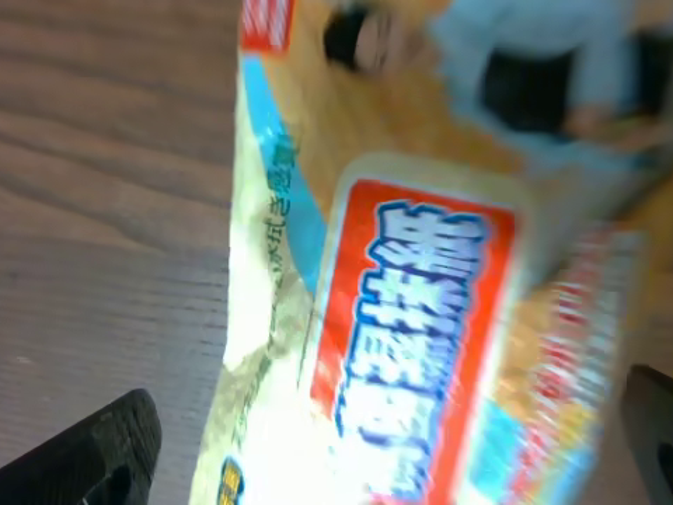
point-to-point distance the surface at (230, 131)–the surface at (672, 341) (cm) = 16
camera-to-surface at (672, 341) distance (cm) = 14
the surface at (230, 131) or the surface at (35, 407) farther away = surface at (35, 407)
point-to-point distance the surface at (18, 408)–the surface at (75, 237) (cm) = 8
